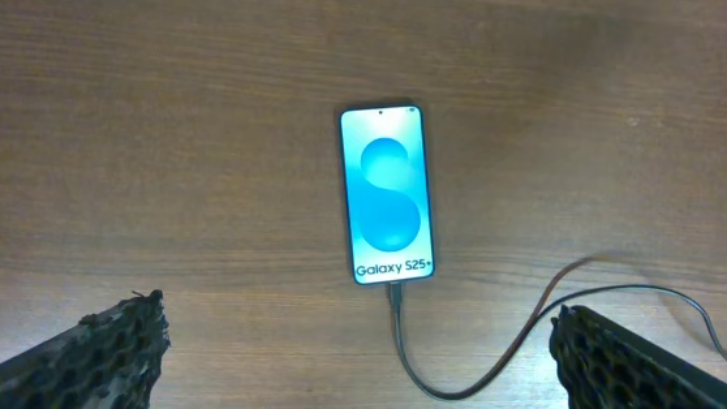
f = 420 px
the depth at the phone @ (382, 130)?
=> 15.0 inches.
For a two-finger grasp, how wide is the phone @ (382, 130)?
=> 2.9 inches.
